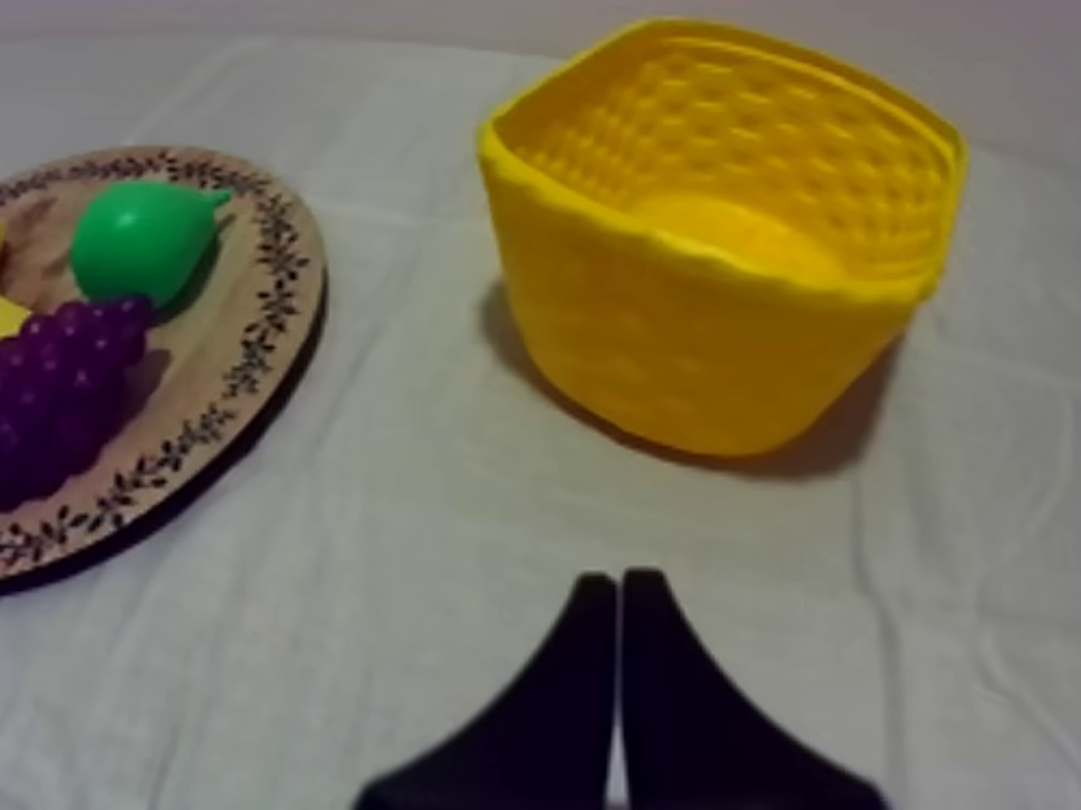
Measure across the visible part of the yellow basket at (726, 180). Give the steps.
Real span ≈ 16.0 cm
Edge pixels: (482, 163), (914, 306)
Span in the image = sqrt((914 - 482)^2 + (306 - 163)^2) = 455 px
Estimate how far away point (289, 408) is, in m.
0.330
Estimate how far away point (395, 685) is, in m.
0.258
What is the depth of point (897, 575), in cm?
32.4
